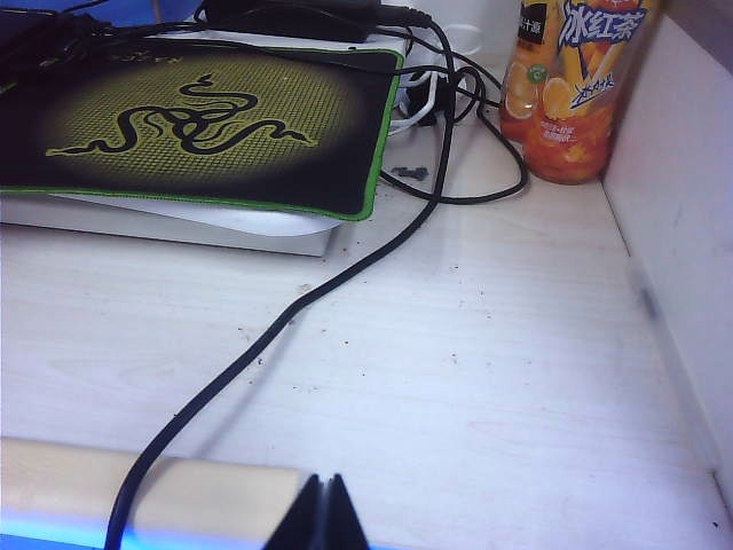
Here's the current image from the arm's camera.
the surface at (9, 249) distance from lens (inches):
13.2
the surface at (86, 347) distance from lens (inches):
11.0
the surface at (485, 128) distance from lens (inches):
19.4
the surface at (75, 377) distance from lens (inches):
10.5
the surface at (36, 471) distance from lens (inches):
8.8
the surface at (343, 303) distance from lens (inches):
12.3
